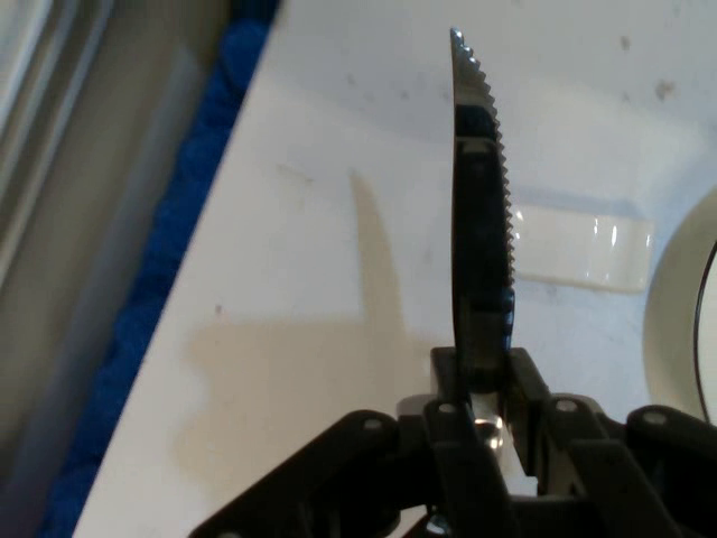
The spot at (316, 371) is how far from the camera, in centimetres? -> 33.4cm
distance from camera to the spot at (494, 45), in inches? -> 13.1in
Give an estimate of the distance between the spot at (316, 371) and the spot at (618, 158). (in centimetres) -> 17.6cm
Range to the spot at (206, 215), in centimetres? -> 34.8cm
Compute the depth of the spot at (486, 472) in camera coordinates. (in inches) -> 4.3in
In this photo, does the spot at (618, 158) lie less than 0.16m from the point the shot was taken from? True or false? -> False
